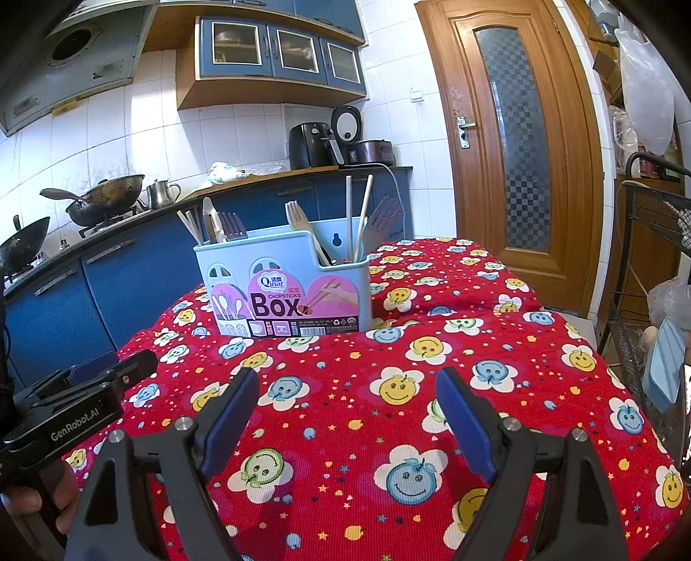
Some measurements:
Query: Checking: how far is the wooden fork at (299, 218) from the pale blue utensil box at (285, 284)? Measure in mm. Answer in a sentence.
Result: Between the wooden fork at (299, 218) and the pale blue utensil box at (285, 284), the distance is 75 millimeters.
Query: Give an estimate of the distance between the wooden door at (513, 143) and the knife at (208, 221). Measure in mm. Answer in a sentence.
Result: The distance of the wooden door at (513, 143) from the knife at (208, 221) is about 1391 millimeters.
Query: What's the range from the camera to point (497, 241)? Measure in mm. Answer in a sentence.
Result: In this image, the depth of point (497, 241) is roughly 1247 millimeters.
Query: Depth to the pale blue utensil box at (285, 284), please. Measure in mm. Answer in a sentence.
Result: In this image, the depth of the pale blue utensil box at (285, 284) is roughly 252 millimeters.
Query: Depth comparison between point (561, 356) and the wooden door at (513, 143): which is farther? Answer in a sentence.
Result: Ranking point (561, 356) and the wooden door at (513, 143) by depth, the farther comes out as the wooden door at (513, 143).
